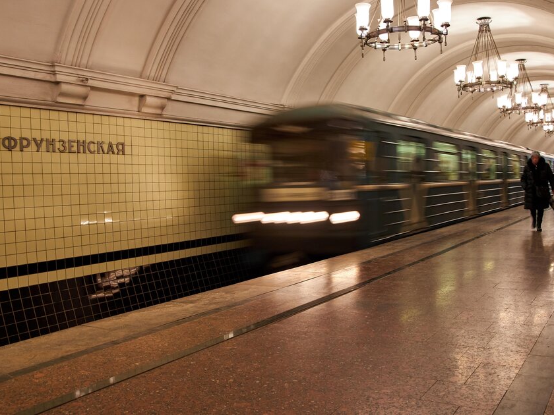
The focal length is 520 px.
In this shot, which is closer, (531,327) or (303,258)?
(531,327)

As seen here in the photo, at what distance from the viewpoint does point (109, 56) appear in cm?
663

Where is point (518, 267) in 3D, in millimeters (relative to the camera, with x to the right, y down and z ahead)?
(2701, 669, 5718)

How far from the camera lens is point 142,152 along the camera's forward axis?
7.19 meters

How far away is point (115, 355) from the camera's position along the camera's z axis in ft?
10.9

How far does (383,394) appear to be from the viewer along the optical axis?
8.50 feet

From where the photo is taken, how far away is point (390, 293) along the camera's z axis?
15.5 feet

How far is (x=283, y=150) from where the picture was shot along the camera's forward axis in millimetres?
7147

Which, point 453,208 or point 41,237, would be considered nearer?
point 41,237

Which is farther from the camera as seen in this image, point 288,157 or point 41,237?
point 288,157

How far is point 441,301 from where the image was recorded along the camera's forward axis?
4.38m

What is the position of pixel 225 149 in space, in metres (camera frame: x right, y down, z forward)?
(-0.84, -0.96, 8.58)

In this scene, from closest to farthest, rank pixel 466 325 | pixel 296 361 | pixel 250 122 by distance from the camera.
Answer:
pixel 296 361
pixel 466 325
pixel 250 122

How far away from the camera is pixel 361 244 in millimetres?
7126

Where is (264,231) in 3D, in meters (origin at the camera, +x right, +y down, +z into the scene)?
(-0.17, 0.34, 7.30)

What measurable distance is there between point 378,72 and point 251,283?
851cm

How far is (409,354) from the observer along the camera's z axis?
3.15 m

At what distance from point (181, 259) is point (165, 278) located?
17.2 inches

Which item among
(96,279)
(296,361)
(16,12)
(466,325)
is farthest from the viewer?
(96,279)

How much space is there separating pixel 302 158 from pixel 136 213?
2.35 meters

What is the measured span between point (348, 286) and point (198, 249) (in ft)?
11.8

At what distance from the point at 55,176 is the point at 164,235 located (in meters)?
1.88

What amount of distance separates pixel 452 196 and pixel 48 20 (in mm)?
7670
